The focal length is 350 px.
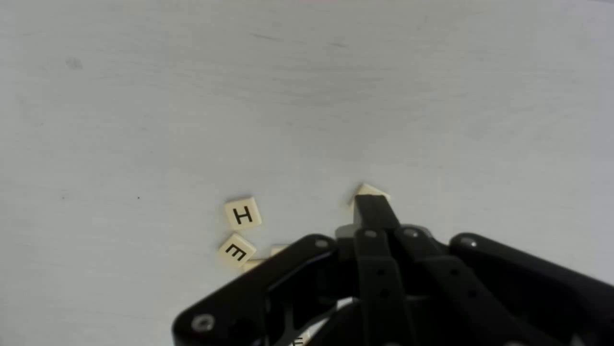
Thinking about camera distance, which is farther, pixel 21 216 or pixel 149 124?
pixel 21 216

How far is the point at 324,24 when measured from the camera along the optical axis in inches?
6.71

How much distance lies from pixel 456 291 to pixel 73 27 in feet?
0.661

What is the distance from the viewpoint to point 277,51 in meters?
0.176

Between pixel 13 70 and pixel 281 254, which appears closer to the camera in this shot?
pixel 281 254

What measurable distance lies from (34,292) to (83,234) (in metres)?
0.067

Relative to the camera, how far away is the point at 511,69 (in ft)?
0.586

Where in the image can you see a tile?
(368, 189)

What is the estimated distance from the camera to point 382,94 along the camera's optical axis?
0.184 meters

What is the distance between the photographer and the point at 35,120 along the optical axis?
0.192 meters

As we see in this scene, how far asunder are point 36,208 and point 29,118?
0.057 meters

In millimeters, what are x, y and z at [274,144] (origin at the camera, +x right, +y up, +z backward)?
(-19, 17, -196)

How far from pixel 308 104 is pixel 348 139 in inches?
1.15

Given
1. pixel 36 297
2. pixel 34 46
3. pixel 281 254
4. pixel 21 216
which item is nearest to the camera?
pixel 281 254

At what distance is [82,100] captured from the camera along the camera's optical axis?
0.613ft

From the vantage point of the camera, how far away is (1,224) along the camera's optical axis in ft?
0.721

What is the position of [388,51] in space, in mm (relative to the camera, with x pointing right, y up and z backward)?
(40, 62, -175)

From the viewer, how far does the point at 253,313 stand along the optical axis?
9.0cm
